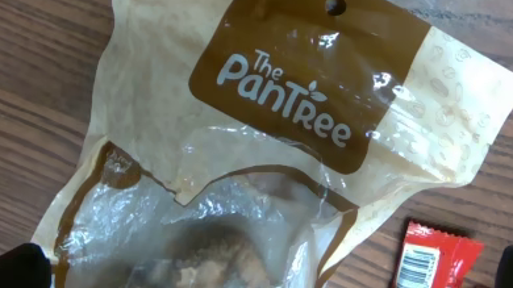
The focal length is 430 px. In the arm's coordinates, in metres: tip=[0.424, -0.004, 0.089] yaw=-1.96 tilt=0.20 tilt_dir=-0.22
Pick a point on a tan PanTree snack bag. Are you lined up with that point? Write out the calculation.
Tan PanTree snack bag: at (293, 108)
Going straight down, the gripper lands at: (270, 163)
Offset right in the image ≈ 0.008 m
Offset up in the image ≈ 0.022 m
Image right, in the arm's axes = (cos(yaw), sin(yaw)) = (cos(-1.96), sin(-1.96)) = (-0.379, -0.925)
Image up, in the arm's axes = (-sin(yaw), cos(yaw)) = (0.925, -0.379)
Move = offset right × image right + offset up × image up = 0.008 × (-0.379, -0.925) + 0.022 × (0.925, -0.379) = (0.017, -0.016) m
New position = tip + move = (0.424, -0.004) + (0.017, -0.016) = (0.441, -0.020) m
Distance to move = √(0.017² + (-0.016)²) = 0.023 m
Lined up (within 0.02 m)? 0.023 ≥ 0.02, so no
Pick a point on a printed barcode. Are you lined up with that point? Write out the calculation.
Printed barcode: at (418, 261)
Going straight down, the gripper lands at: (270, 163)
Offset right in the image ≈ 0.066 m
Offset up in the image ≈ -0.052 m
Image right, in the arm's axes = (cos(yaw), sin(yaw)) = (cos(-1.96), sin(-1.96)) = (-0.379, -0.925)
Image up, in the arm's axes = (-sin(yaw), cos(yaw)) = (0.925, -0.379)
Move = offset right × image right + offset up × image up = 0.066 × (-0.379, -0.925) + (-0.052) × (0.925, -0.379) = (-0.073, -0.041) m
New position = tip + move = (0.424, -0.004) + (-0.073, -0.041) = (0.351, -0.045) m
Distance to move = √((-0.073)² + (-0.041)²) = 0.084 m
Lined up (within 0.02 m)? 0.084 ≥ 0.02, so no
